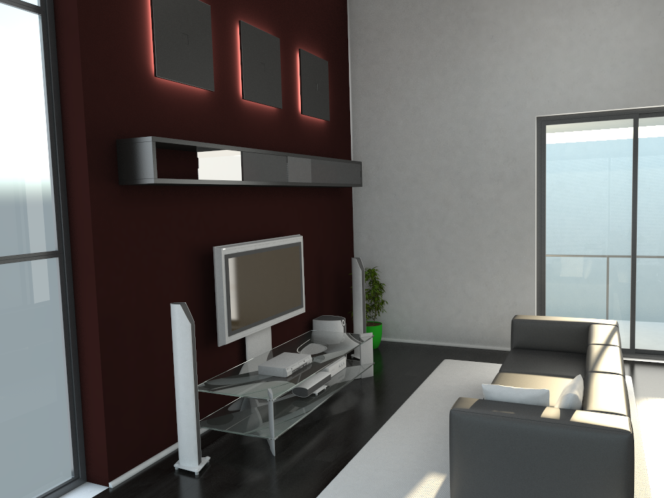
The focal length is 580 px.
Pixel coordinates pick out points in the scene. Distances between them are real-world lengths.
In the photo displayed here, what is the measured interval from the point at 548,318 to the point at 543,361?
0.59 metres

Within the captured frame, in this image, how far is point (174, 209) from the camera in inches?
171

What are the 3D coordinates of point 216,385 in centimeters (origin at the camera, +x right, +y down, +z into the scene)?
(-90, 106, 447)

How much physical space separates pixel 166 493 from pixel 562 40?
19.1 feet

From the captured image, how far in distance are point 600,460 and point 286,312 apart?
126 inches

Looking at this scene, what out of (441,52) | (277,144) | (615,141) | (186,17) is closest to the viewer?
(186,17)

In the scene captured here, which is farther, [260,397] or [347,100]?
[347,100]

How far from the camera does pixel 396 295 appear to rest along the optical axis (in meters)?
7.33

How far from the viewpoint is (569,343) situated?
5255 millimetres

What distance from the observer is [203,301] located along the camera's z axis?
467cm

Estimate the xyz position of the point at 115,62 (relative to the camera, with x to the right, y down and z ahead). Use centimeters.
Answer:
(-143, -123, 380)

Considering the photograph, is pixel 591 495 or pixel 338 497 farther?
pixel 338 497

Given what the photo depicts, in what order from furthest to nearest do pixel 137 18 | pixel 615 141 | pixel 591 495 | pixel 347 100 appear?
pixel 347 100 > pixel 615 141 > pixel 137 18 > pixel 591 495

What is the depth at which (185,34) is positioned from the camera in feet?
14.3

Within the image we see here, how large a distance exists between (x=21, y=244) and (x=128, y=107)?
3.78ft

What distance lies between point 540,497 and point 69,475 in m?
2.91

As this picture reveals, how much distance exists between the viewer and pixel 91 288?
3.69 m

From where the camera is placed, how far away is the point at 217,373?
485cm

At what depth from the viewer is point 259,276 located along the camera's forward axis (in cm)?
506

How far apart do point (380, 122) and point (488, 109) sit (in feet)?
4.33

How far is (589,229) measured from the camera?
21.0 ft

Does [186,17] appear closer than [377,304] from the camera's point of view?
Yes

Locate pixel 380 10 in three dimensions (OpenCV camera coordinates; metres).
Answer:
(0.59, -2.93, 7.07)
